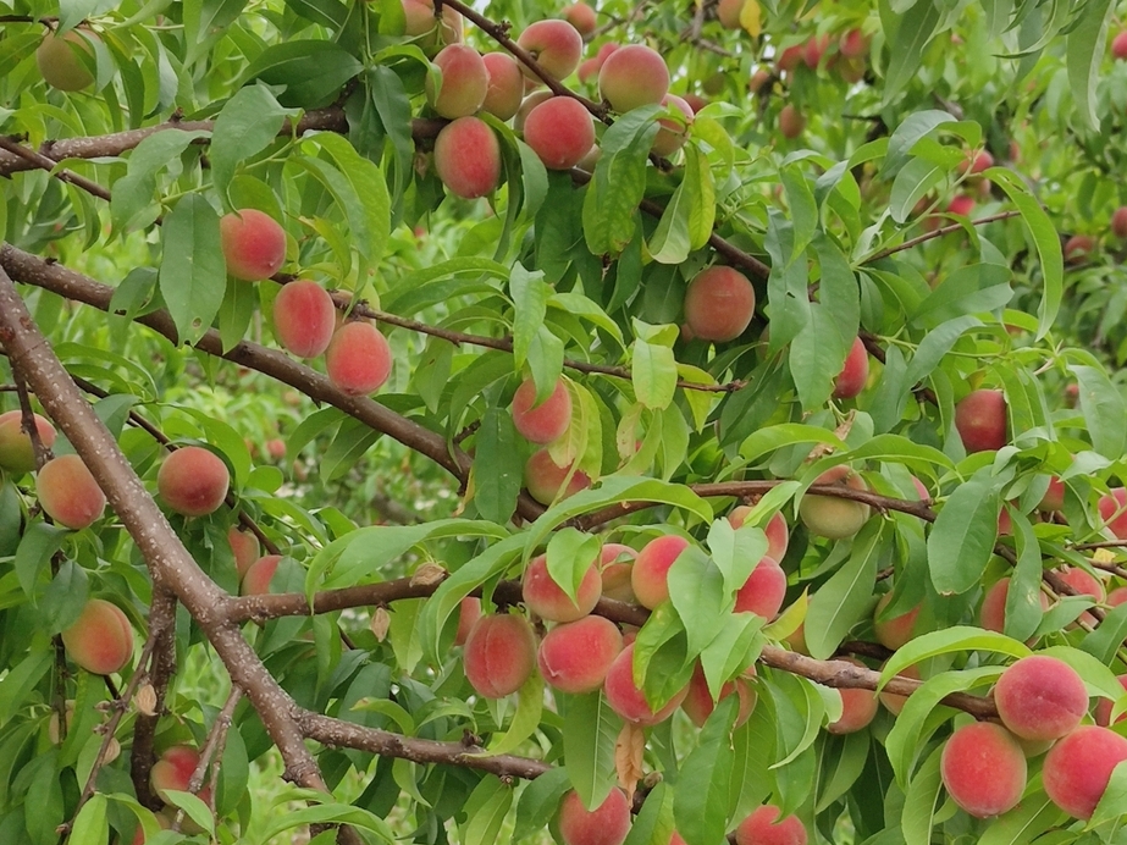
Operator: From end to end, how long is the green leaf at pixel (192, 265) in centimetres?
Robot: 11 centimeters
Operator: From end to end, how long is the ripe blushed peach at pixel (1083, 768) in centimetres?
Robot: 6 centimeters
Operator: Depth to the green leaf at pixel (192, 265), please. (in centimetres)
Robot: 139 centimeters
